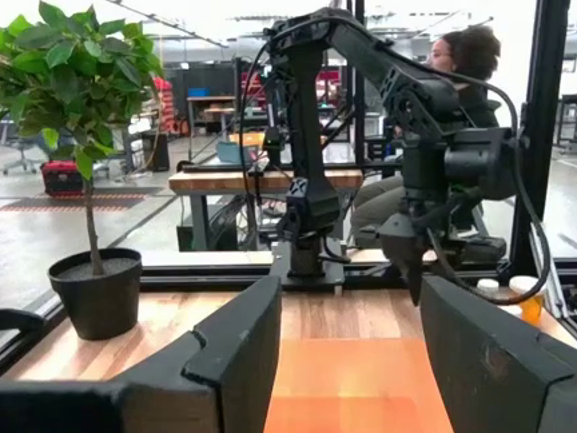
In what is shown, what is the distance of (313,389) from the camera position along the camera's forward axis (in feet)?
1.581

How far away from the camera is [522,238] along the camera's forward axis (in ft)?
2.216

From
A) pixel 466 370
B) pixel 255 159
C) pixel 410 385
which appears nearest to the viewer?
pixel 466 370

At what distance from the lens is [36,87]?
52.9 centimetres

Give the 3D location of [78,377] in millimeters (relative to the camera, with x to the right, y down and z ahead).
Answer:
(-258, 199, 546)

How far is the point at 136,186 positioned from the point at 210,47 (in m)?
1.853

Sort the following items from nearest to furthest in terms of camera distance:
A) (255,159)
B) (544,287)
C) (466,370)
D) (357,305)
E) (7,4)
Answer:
(466,370)
(544,287)
(357,305)
(255,159)
(7,4)

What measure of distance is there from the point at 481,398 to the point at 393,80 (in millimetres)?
537

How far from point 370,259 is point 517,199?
268 millimetres

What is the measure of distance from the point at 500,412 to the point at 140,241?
3608 millimetres

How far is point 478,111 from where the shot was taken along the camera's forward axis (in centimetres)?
50.3

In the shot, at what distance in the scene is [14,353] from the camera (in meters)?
0.589

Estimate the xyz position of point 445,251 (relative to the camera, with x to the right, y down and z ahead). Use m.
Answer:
(0.201, 0.045, 0.540)

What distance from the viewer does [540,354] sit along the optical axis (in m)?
0.063

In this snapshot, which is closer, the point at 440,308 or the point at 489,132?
the point at 440,308

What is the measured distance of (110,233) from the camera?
146.25 inches

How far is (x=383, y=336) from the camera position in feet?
1.944

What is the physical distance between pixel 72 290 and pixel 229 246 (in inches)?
66.24

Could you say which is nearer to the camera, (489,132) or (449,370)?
(449,370)

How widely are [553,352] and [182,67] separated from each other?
5397 mm

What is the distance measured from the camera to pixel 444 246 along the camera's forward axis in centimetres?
54.2

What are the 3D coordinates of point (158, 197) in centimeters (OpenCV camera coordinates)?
(-141.2, -21.0, 483.6)

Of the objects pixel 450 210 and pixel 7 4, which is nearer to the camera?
pixel 450 210
